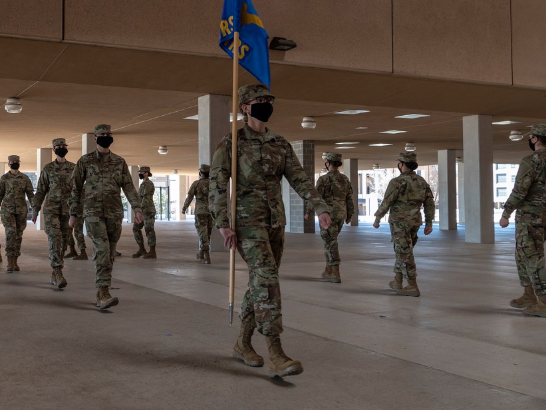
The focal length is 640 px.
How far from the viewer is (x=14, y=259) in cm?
1097

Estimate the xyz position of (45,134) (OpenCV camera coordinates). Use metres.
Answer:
(-8.31, -2.56, 23.38)

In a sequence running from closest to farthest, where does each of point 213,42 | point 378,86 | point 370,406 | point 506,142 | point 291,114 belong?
point 370,406, point 213,42, point 378,86, point 291,114, point 506,142

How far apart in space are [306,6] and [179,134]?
40.3 feet

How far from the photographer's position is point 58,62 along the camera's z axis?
37.5 feet

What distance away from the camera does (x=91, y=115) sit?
18.8 metres

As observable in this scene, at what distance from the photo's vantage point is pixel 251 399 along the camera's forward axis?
3.79 meters

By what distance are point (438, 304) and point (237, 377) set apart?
3827mm

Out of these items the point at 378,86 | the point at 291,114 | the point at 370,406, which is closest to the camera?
the point at 370,406

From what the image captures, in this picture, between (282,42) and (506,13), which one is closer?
(282,42)

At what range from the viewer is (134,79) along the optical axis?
42.2 ft

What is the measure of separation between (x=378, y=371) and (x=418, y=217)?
4.30 m

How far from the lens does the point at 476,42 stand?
13853 millimetres

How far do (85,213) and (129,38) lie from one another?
448 cm

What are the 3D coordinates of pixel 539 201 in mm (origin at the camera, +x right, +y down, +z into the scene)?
(2766, -38, 6691)

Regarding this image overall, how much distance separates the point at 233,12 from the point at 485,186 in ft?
49.5

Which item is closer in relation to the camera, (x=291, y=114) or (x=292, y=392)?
(x=292, y=392)

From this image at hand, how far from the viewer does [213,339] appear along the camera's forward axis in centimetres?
546

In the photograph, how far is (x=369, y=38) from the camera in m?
12.6

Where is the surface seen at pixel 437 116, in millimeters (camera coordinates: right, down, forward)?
(4980, -2672, 19483)

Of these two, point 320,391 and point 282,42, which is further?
point 282,42

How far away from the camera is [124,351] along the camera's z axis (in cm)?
503

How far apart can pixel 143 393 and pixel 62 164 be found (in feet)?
21.5
